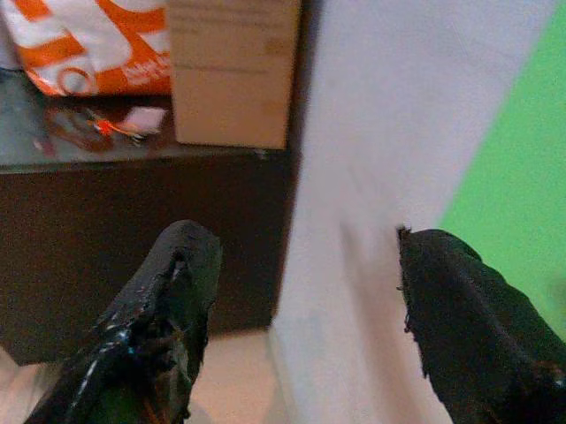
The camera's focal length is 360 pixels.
The depth at pixel (x=467, y=85) is 0.240m.
The distance from the camera to pixel (x=552, y=276) is 0.188m.
The distance from the camera to pixel (x=455, y=206) is 0.259m.
